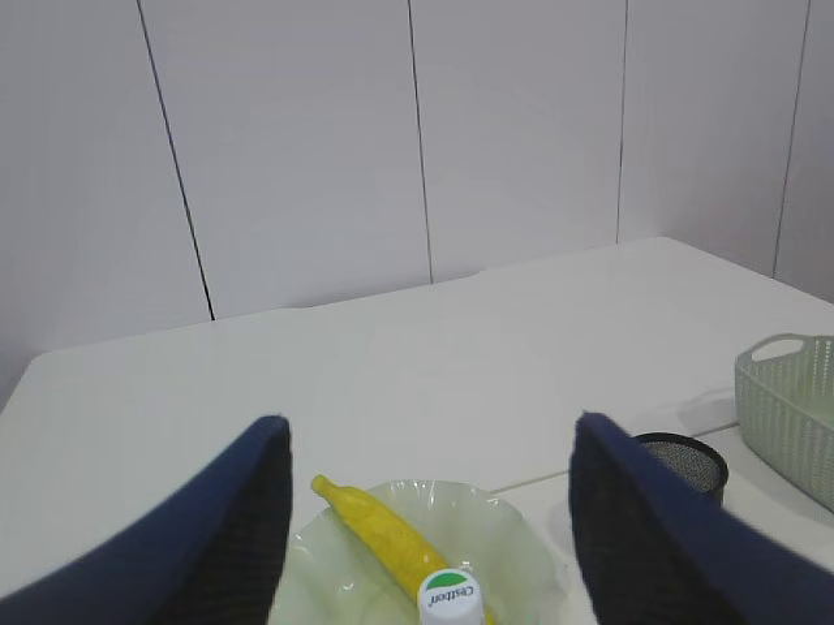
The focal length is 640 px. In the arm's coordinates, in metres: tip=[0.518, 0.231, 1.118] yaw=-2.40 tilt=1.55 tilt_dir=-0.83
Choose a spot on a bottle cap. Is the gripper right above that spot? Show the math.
Bottle cap: pixel (450, 599)
Going straight down, the gripper lands: below the image
Gap right in the image ≈ 0.005 m
Gap up in the image ≈ 0.137 m
Image right, in the arm's axes = (cos(yaw), sin(yaw)) = (cos(-2.40), sin(-2.40)) = (-0.737, -0.675)
Image up, in the arm's axes = (-sin(yaw), cos(yaw)) = (0.675, -0.737)
Move = gap right · image right + gap up · image up = 0.005 · (-0.737, -0.675) + 0.137 · (0.675, -0.737) = (0.089, -0.104) m
New position = tip + move = (0.518, 0.231) + (0.089, -0.104) = (0.607, 0.127) m
Length of the move = √(0.089² + (-0.104)²) = 0.137 m
Lined up (within 0.02 m)? 0.137 ≥ 0.02, so no
